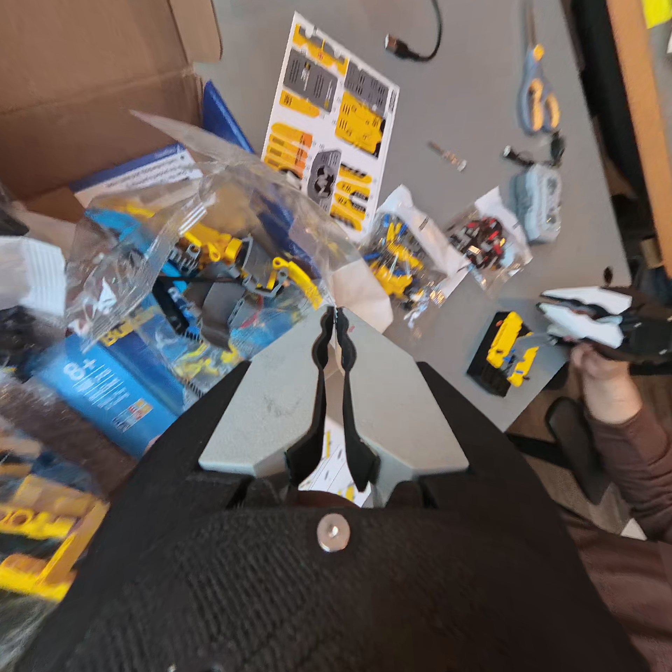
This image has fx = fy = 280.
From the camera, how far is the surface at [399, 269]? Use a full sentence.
Looking through the camera, the surface at [399, 269] is about 31.1 cm away.
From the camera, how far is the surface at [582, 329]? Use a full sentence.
Looking through the camera, the surface at [582, 329] is about 34.4 cm away.
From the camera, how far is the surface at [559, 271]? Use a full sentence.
Looking through the camera, the surface at [559, 271] is about 46.3 cm away.
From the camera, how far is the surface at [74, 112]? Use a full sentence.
Looking through the camera, the surface at [74, 112] is about 16.7 cm away.
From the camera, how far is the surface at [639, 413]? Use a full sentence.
Looking through the camera, the surface at [639, 413] is about 43.0 cm away.
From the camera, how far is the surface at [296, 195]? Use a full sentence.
Looking through the camera, the surface at [296, 195] is about 18.0 cm away.
